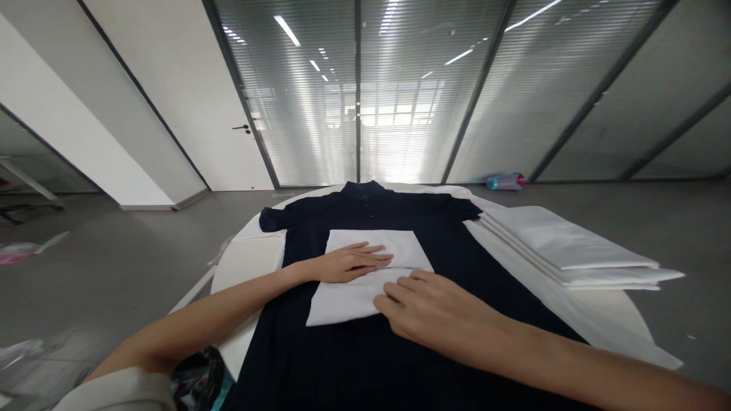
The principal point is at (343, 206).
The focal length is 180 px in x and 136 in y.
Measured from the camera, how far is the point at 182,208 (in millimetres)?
2179

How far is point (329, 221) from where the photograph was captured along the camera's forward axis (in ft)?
1.675

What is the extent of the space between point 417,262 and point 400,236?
0.290 feet

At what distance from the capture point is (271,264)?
0.384 metres

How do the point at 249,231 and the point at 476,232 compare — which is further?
the point at 249,231

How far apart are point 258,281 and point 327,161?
4695 mm

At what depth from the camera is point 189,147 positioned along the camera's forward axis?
2.143 m

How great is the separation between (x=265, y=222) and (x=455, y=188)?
24.95 inches

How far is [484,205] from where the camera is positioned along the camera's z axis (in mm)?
572

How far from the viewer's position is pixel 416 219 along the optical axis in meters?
0.497

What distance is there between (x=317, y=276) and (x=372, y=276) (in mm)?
96

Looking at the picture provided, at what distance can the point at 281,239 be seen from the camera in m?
0.457

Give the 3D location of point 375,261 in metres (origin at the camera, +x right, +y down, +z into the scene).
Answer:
(0.060, 0.140, 0.344)

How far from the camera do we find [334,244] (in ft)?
1.340

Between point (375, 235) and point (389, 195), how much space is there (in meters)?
0.271

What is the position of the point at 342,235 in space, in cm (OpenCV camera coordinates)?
(-0.5, 9.3, 43.0)

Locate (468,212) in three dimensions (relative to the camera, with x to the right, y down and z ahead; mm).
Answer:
(362, 25, 525)

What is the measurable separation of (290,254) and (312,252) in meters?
0.050

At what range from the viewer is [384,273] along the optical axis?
0.328 metres
